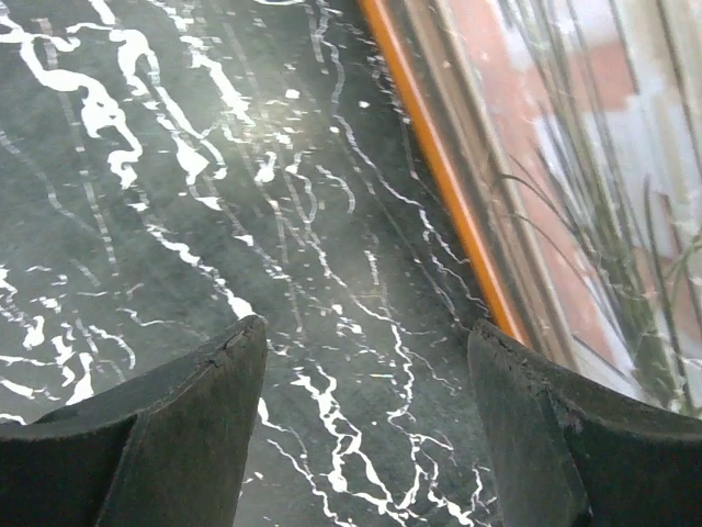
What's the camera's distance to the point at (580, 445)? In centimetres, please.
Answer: Roughly 6.8 cm.
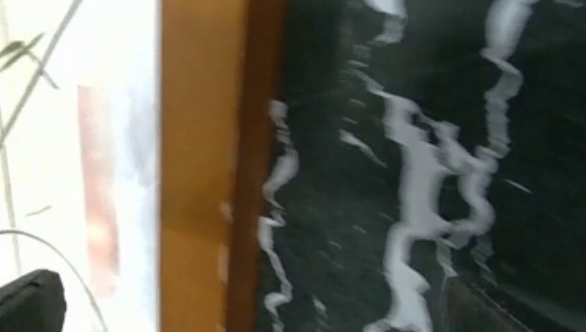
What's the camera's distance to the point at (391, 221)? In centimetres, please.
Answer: Roughly 16.2 cm.
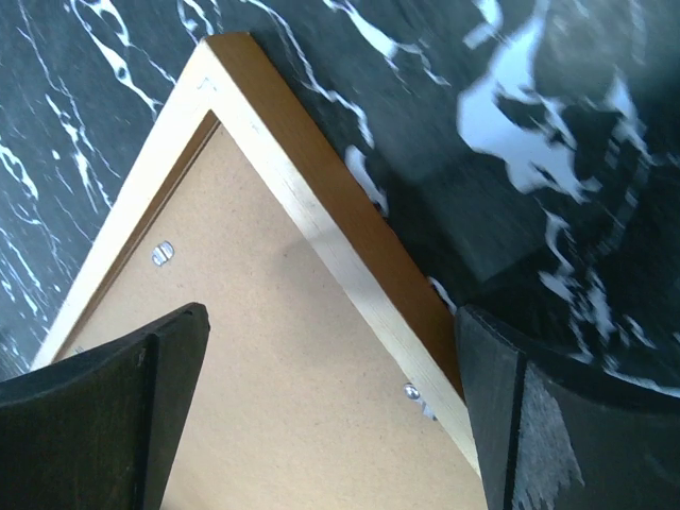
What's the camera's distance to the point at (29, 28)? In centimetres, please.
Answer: Roughly 22.3 cm.
